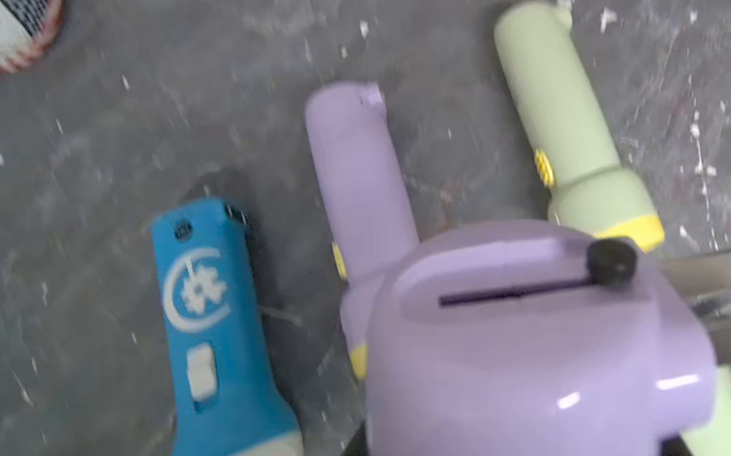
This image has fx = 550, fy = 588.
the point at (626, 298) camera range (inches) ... 2.6
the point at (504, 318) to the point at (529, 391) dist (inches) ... 0.4
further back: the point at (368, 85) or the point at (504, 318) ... point at (368, 85)
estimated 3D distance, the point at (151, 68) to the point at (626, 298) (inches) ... 12.6
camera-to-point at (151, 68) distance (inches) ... 13.2
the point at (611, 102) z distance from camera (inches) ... 10.0
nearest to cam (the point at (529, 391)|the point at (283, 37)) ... point at (529, 391)
